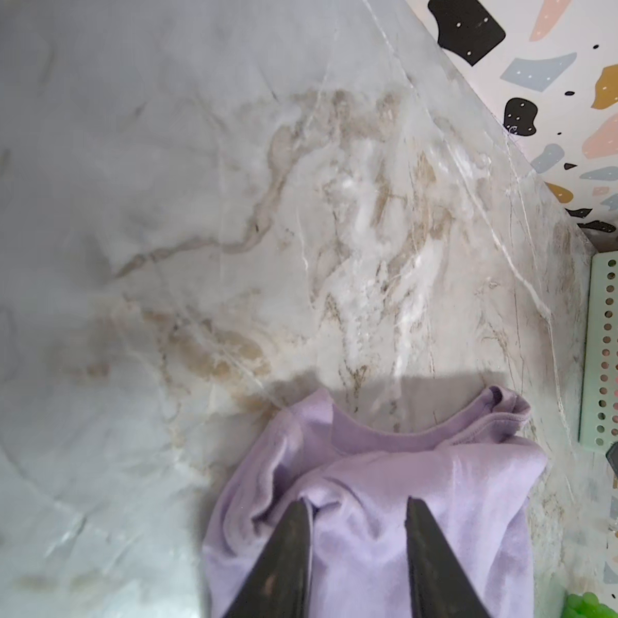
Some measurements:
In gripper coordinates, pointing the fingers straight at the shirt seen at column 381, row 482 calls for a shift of 10 mm to the right and 30 mm down.
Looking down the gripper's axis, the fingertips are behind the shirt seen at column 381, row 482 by 39 mm.
